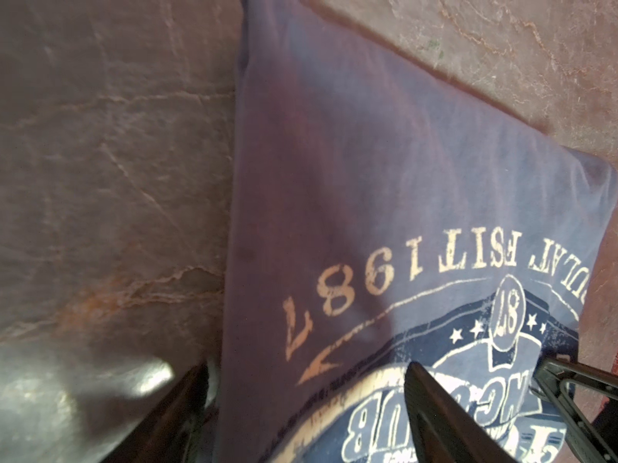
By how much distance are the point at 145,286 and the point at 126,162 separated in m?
0.036

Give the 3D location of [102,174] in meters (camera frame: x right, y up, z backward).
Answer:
(-0.059, 0.015, -0.073)

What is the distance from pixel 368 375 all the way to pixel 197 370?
63mm

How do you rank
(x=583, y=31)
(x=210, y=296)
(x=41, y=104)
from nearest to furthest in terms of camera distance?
(x=41, y=104), (x=210, y=296), (x=583, y=31)

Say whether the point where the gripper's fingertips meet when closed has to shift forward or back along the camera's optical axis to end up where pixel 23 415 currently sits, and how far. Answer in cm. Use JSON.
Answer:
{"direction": "back", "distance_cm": 2.1}

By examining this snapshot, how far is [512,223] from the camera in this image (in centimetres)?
13.2

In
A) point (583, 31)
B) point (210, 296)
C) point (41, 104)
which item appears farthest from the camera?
point (583, 31)

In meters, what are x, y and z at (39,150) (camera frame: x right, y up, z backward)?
(-0.069, 0.020, -0.066)

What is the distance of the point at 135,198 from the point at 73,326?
1.53 inches

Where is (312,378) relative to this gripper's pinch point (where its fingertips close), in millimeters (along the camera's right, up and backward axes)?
(3, 5, 8)

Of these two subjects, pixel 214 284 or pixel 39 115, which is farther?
pixel 214 284

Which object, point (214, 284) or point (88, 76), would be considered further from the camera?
point (214, 284)

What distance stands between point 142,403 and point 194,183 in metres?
0.072

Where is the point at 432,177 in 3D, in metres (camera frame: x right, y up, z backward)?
(0.049, 0.020, -0.104)

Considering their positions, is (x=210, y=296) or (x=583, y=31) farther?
(x=583, y=31)

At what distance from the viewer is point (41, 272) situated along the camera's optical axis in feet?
0.230

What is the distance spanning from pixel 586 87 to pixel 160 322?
13.74 inches

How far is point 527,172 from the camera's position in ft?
0.462

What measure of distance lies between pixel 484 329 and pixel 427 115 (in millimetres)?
103

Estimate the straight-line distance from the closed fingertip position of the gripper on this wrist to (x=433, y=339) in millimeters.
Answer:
63

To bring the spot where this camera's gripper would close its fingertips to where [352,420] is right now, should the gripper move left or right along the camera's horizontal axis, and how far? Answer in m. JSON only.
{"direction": "right", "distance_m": 0.018}

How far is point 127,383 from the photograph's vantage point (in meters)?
0.085

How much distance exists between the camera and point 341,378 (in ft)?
0.307

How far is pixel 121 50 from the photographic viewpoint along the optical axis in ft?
0.232

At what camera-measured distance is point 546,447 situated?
7.71 inches

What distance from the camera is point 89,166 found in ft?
0.234

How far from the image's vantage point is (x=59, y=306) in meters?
0.073
